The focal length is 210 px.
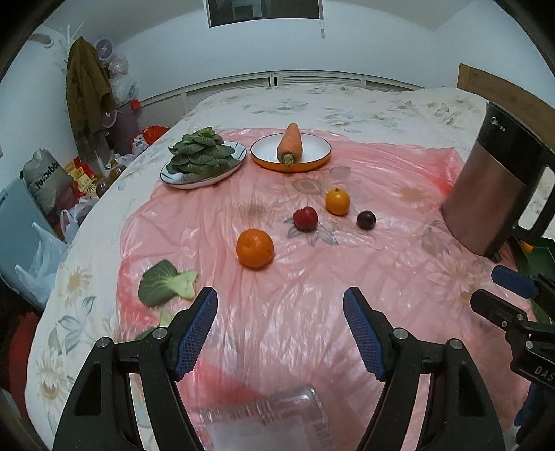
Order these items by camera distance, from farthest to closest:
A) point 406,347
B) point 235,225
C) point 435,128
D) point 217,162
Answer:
point 435,128
point 217,162
point 235,225
point 406,347

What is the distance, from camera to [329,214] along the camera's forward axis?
0.30 meters

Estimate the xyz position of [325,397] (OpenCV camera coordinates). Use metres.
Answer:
(0.041, 0.144, 0.144)

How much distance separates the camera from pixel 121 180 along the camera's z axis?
45.7 cm

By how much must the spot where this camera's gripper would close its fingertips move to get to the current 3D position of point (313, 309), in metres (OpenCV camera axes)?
(0.036, 0.041, 0.073)

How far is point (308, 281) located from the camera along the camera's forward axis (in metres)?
0.23

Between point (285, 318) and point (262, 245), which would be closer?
point (285, 318)

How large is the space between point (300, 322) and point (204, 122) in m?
0.75

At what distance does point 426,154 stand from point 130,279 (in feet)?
2.08

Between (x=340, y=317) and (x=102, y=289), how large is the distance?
0.32m

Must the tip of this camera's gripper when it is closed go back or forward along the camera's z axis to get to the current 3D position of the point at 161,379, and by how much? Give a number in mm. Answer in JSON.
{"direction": "back", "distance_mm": 82}

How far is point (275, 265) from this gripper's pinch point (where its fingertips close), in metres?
0.11

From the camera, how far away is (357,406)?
131 mm

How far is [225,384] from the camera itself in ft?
0.52

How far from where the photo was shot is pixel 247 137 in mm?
489

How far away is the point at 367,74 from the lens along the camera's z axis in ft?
4.49

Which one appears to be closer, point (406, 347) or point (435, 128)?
point (406, 347)

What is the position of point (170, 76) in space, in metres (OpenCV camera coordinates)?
(-0.945, -1.389, 1.305)

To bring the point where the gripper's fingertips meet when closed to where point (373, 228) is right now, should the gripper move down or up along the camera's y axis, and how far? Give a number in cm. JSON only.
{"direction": "up", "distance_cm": 4.3}

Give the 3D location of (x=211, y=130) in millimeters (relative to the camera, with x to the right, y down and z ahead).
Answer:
(-130, -203, 367)

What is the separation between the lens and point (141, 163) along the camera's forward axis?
50.5 cm

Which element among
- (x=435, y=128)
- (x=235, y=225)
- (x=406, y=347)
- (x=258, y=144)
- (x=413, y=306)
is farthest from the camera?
(x=435, y=128)

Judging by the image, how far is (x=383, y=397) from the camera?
1.77 inches

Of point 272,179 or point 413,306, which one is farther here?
point 272,179

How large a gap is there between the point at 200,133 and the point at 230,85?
5.200ft

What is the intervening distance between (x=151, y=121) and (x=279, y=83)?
4.125ft

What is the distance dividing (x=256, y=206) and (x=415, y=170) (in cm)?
34.4
